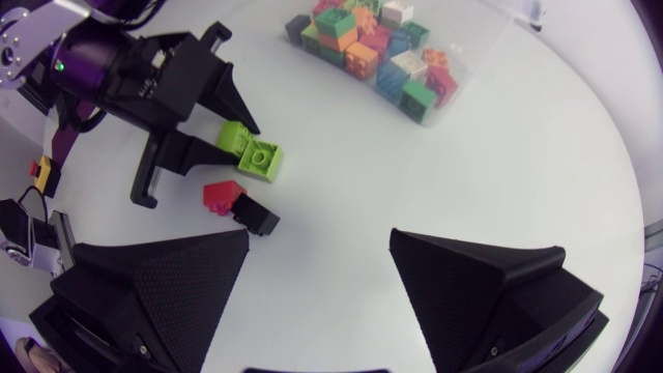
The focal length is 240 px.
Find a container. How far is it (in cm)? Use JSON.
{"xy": [369, 22], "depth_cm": 18.2}
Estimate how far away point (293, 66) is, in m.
0.276
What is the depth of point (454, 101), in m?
0.236
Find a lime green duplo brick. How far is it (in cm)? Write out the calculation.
Pixel: (263, 154)
Endpoints: (254, 176), (267, 143)
Apparent size = sqrt((267 - 254)^2 + (176 - 143)^2) = 35 px
True size: about 3.3 cm
Distance from the camera = focal length * true size / apparent size = 240 * 3.3 / 35 = 22.6 cm
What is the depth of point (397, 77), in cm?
20.2
